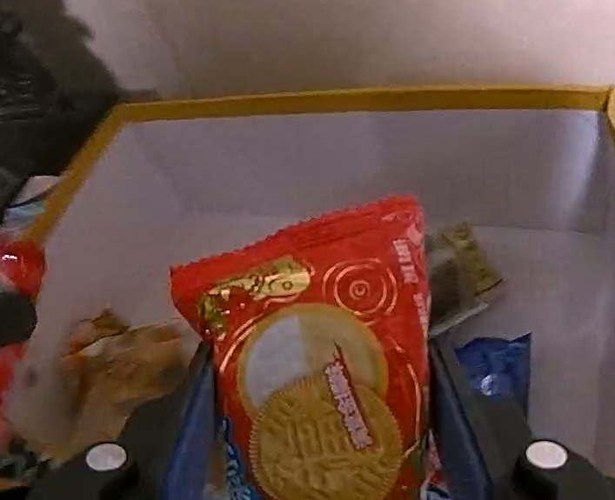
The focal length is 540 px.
(1) Estimate how far from the lens the biscuit packet at <326, 391> is. Give it in centimetres. No need to be exact. Return JSON.
Solution: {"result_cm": 11}
(2) What's the distance from my viewpoint to the surface at <44, 179>? Give it in centimetres. No need to be exact. Return JSON.
Solution: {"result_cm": 48}
(3) Is the camera closer to the surface at <353, 245> than to the surface at <472, 223>? Return JSON.
Solution: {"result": true}
